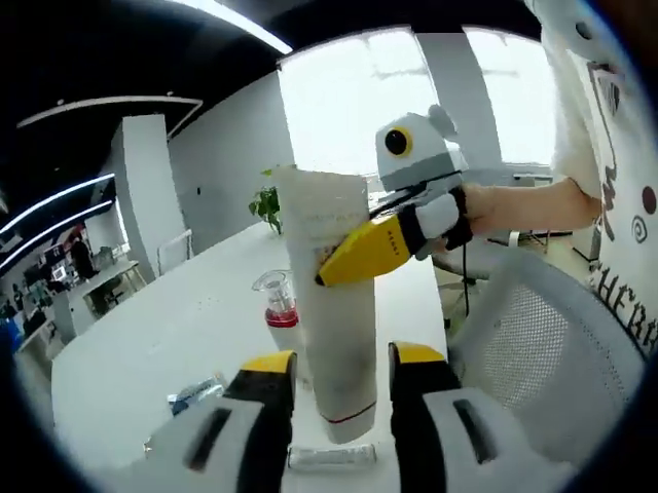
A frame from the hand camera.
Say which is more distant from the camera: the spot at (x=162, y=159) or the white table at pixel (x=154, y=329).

spot at (x=162, y=159)

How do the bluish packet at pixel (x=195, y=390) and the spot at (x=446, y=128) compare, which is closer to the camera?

spot at (x=446, y=128)

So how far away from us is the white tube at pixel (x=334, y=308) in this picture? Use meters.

0.107

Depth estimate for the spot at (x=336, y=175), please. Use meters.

0.103

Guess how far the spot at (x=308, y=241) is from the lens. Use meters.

0.101

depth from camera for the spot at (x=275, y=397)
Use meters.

0.062

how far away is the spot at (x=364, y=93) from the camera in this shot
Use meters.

1.972

